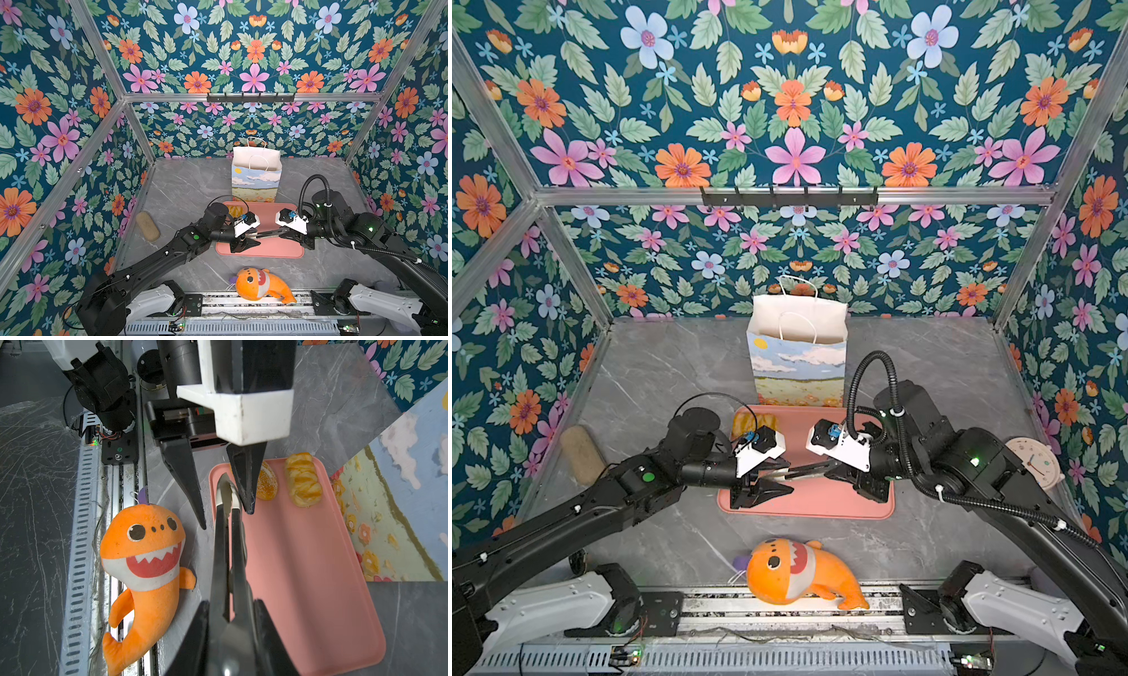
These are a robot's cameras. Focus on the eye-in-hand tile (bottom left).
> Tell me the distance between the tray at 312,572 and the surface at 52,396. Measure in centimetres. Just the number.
69.4
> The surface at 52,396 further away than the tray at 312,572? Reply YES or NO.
YES.
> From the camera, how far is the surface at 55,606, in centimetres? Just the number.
32.3
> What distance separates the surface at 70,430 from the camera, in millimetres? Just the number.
431
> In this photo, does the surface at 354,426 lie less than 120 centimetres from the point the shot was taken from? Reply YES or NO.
YES.
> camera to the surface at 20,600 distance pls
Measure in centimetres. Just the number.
32.4
